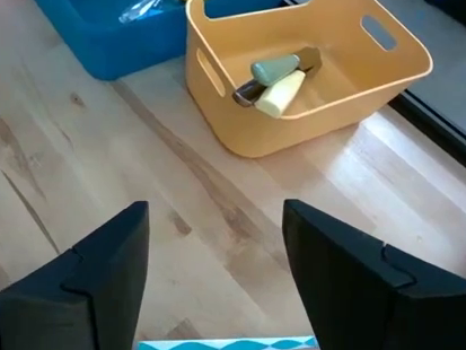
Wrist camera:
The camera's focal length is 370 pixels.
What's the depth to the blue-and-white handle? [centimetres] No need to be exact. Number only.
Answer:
24
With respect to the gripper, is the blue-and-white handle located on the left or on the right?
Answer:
right
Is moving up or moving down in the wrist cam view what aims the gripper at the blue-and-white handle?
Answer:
down
